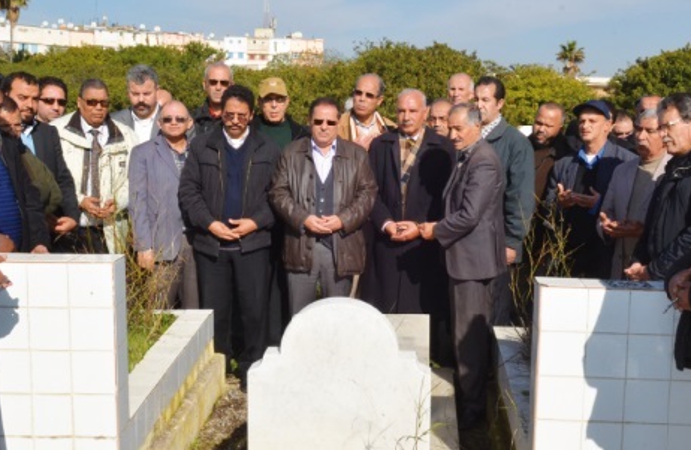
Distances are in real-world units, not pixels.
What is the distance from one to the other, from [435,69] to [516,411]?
103 ft

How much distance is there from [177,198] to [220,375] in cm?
133

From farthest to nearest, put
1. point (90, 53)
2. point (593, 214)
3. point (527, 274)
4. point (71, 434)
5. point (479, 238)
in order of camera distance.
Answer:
point (90, 53), point (527, 274), point (593, 214), point (479, 238), point (71, 434)

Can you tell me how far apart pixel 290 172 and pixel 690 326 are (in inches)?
128

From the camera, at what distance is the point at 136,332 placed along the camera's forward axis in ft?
17.0

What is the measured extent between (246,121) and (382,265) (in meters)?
1.49

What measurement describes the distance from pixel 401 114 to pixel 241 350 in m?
2.27

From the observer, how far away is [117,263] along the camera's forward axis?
3.67 metres

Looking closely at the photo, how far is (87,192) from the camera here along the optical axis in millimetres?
6410

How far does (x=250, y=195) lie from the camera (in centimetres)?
588

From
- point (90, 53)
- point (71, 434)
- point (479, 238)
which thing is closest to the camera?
point (71, 434)

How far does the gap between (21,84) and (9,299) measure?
3.05 m

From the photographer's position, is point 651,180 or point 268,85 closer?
point 651,180

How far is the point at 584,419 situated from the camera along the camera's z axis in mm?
3482

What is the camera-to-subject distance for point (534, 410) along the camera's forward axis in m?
3.50

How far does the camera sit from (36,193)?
5386 mm

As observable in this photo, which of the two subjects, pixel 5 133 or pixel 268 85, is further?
pixel 268 85

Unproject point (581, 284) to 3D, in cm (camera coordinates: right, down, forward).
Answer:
(101, 26, 341)

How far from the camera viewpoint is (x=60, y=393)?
147 inches

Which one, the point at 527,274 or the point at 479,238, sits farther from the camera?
the point at 527,274

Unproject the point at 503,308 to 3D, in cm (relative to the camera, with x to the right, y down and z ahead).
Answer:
(114, 61, 581)

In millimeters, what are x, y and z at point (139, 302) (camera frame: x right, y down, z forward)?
(-1323, 501, 5293)

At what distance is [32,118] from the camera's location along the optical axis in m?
6.19
